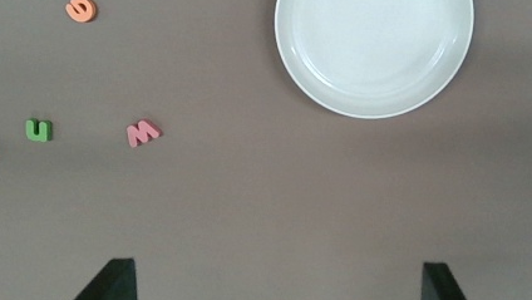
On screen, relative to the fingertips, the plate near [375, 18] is higher.
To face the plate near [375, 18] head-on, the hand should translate 0.076 m right and 0.100 m up.
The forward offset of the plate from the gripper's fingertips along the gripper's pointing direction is 0.350 m.
